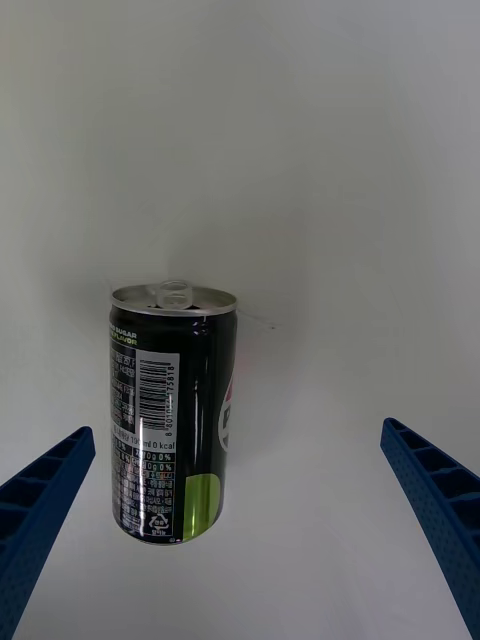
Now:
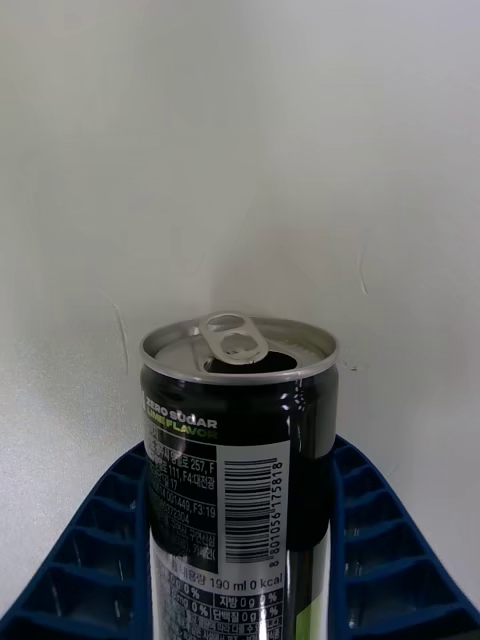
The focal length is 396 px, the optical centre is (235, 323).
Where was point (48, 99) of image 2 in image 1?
[60, 136]
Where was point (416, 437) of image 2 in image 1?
[311, 377]
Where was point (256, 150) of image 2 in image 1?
[196, 173]
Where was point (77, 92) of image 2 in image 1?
[80, 131]
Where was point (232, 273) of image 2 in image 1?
[181, 256]
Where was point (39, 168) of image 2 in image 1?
[53, 181]
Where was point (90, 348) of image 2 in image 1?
[84, 306]
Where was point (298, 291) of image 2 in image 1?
[226, 269]
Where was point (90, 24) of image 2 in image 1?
[89, 89]
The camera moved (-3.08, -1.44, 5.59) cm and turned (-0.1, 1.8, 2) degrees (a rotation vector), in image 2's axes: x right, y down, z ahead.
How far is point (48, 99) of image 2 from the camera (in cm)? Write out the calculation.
Same point in image 1: (60, 136)
Lens distortion: small
Corrected for the turn = (60, 136) rotated by (0.1, -1.8, -2) degrees = (38, 139)
Disparity in y = 139 - 99 = 40 px
Pixels from centre = 139 - 323 = -184 px
Depth = (focal length × move down - pixels from centre × move ahead) / disparity = (396 × (-1.44) - (-184) × 5.59) / 40 = (-570.24 - (-1028.56)) / 40 = 458.32 / 40 = 11.5 cm
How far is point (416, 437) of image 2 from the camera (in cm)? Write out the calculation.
Same point in image 1: (311, 377)
Lens distortion: small
Corrected for the turn = (311, 377) rotated by (0.1, -1.8, -2) degrees = (300, 374)
Disparity in x = 300 - 416 = -116 px
Pixels from centre = 300 - 235 = 65 px
Depth = (focal length × move right - pixels from centre × move ahead) / disparity = (396 × (-3.08) - 65 × 5.59) / (-116) = (-1219.68 - 363.35) / (-116) = -1583.03 / (-116) = 13.6 cm
